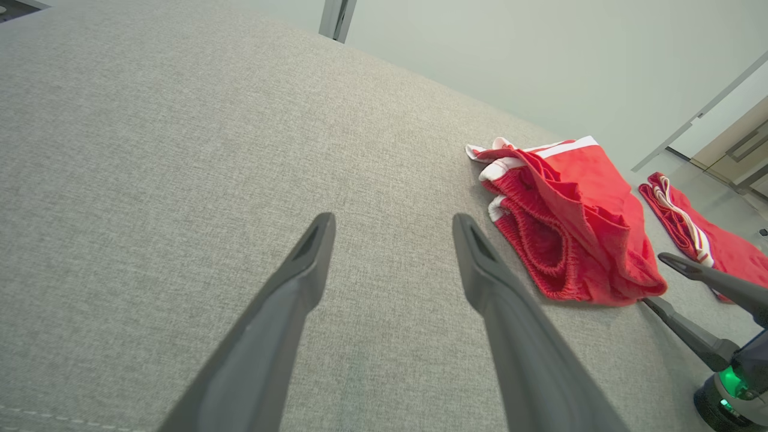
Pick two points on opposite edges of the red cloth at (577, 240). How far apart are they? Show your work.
Physical size ≈ 13.0 cm
Edge pixels: (542, 146), (600, 303)
Size in pixels = √((600 − 542)² + (303 − 146)²) = 167 px
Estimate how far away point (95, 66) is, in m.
0.199
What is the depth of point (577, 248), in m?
0.202
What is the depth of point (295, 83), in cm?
26.2
